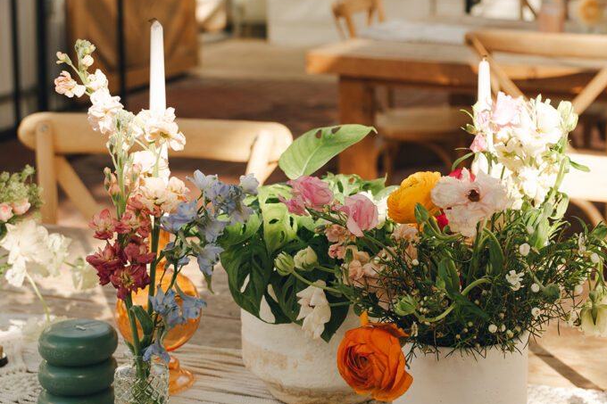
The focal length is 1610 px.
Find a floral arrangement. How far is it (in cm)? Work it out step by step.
Pixel: (460, 252)
Edge pixels: (306, 318), (567, 201)
Span in the image = √((567 − 306)² + (318 − 201)²) = 286 px
True span ≈ 26.5 cm
Distance = focal length × true span / span in the image = 1610 × 26.5 / 286 = 149.2 cm
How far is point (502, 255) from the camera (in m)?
1.46
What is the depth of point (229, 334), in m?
1.95
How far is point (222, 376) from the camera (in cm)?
180.6
